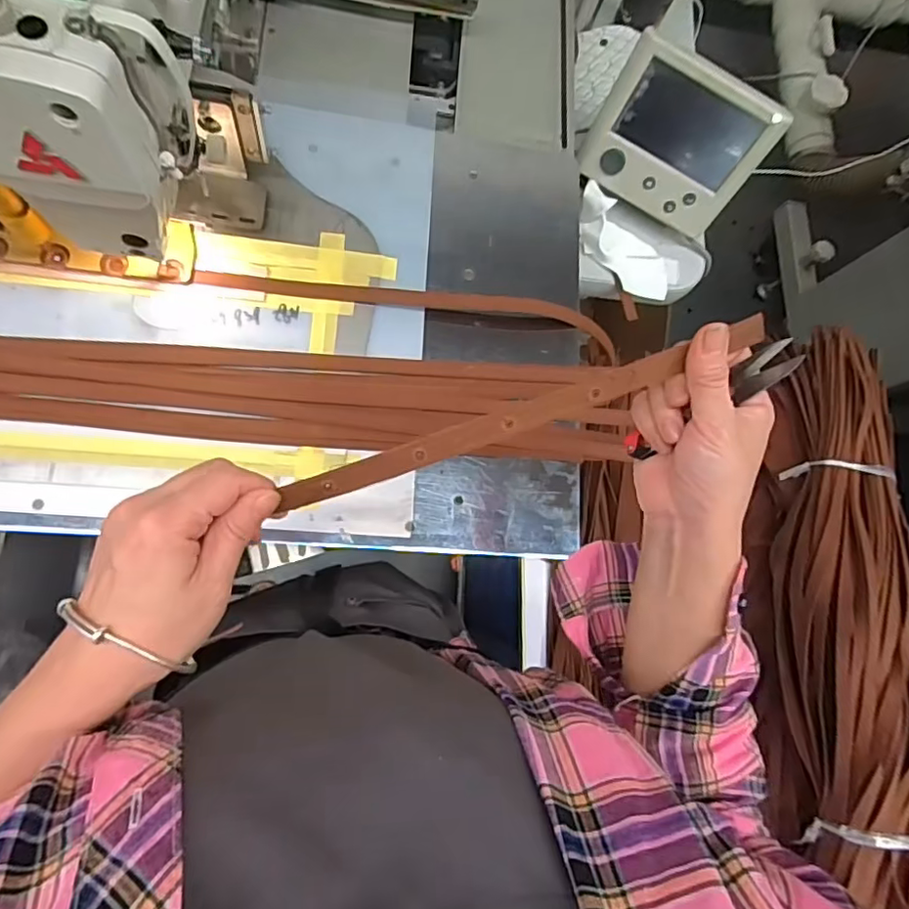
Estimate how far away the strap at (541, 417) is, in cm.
30.6
